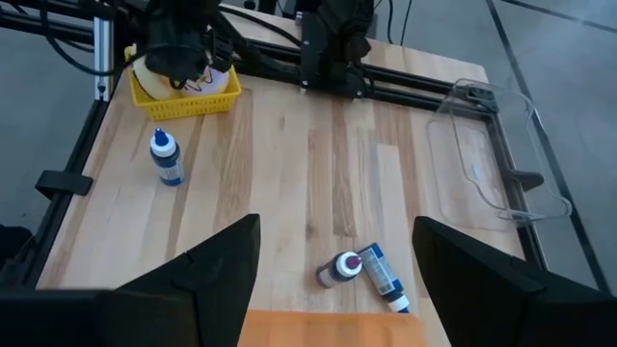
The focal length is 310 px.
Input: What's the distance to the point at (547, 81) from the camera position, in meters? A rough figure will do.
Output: 2.50
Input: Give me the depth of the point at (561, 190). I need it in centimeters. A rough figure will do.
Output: 194
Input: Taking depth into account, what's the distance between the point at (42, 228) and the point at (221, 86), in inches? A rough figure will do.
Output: 12
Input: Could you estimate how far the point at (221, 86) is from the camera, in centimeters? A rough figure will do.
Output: 49
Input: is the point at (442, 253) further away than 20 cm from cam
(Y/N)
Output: N
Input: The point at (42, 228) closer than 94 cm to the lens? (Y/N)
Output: Y
